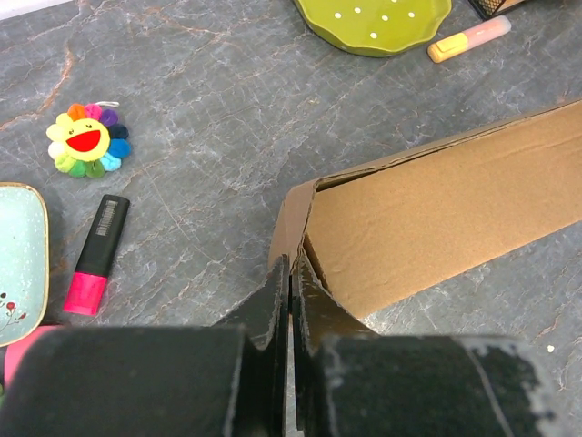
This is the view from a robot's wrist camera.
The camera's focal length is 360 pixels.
From this photo, how wide is the flower toy seen at x=89, y=146 (centimetres)? 6.4 cm.
What is the true length of the pink-and-black marker seen at x=97, y=255, not its size in pixels (centimetres)? 10.4 cm.
From the camera, how far is the flower toy seen at x=89, y=146 (centimetres)? 32.5 cm.
To pick up the pink-and-black marker seen at x=97, y=255, how wide is it across (centimetres)? 2.7 cm.
Which of these is closer to the viewer: the paper box seen at x=385, y=228 or the pink-and-black marker seen at x=97, y=255? The paper box.
How much is the distance from the pink-and-black marker seen at x=97, y=255 to the paper box seen at x=385, y=228 (centimetres)? 25.2 cm.
